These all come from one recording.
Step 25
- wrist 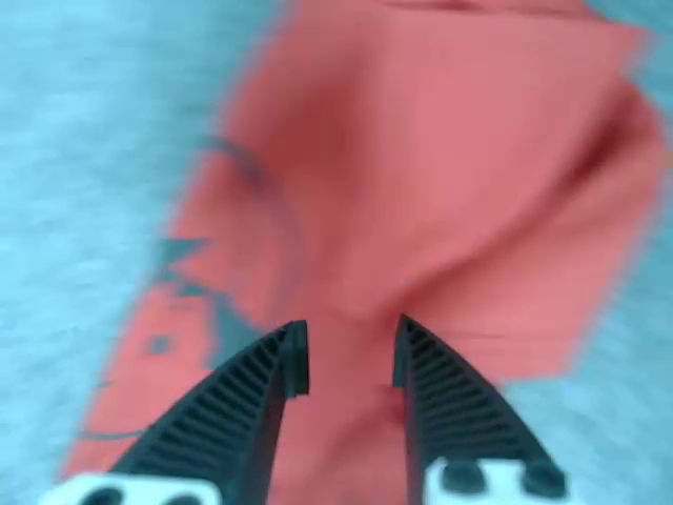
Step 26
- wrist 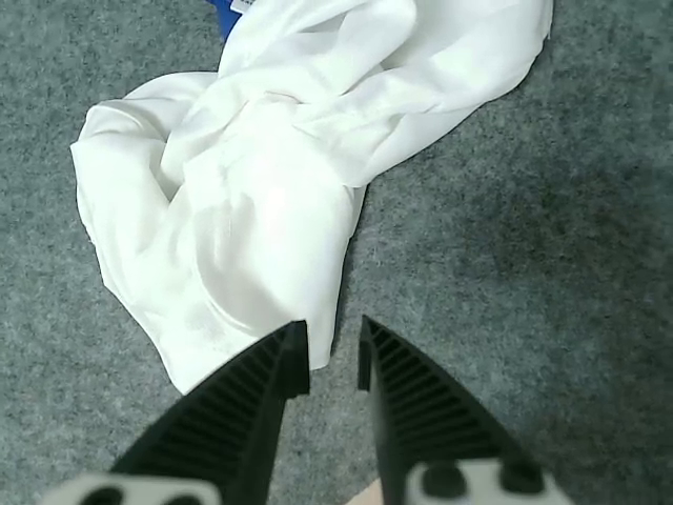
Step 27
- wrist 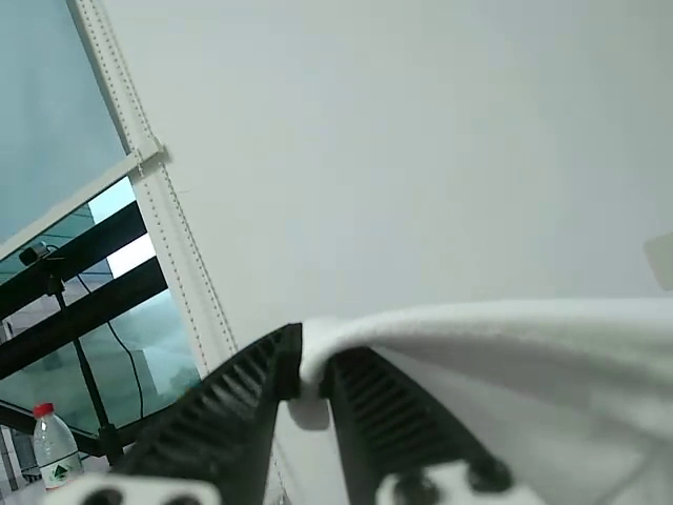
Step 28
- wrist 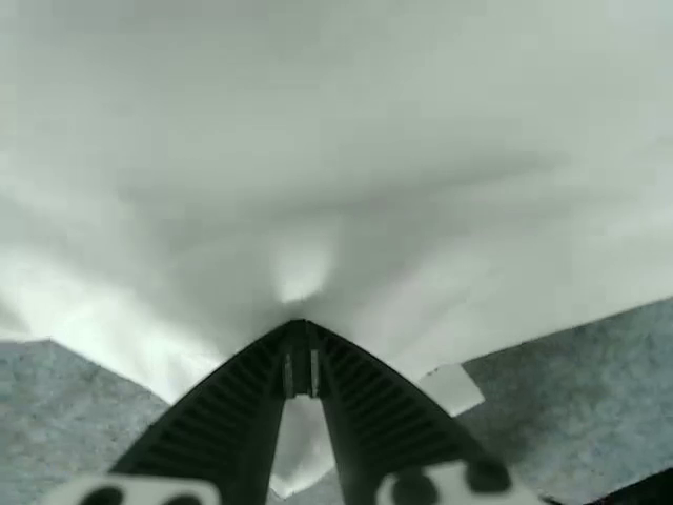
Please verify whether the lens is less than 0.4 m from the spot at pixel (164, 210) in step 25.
yes
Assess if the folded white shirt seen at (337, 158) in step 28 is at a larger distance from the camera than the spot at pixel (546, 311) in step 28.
no
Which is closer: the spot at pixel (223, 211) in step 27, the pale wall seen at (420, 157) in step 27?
the pale wall seen at (420, 157) in step 27
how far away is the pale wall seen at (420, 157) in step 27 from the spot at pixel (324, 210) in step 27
0.13 m
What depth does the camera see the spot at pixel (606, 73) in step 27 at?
0.48 m
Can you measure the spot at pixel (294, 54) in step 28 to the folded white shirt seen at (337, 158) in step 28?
0.03 m
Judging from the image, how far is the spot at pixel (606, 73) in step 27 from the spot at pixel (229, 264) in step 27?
0.47 m
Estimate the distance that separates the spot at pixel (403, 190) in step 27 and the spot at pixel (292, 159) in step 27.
0.15 m
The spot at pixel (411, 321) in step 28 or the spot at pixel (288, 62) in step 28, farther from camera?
the spot at pixel (411, 321) in step 28
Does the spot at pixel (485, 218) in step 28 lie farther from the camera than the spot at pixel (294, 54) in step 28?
yes
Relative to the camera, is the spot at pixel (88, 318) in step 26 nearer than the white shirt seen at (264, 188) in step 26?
no
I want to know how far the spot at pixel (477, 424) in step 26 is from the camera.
0.09 m
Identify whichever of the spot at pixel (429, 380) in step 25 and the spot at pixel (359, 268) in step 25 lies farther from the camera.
the spot at pixel (359, 268) in step 25
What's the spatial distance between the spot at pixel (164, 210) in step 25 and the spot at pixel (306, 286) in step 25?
0.07 m
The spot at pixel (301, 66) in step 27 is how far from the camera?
0.60 m
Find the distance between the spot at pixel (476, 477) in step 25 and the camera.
0.07 m
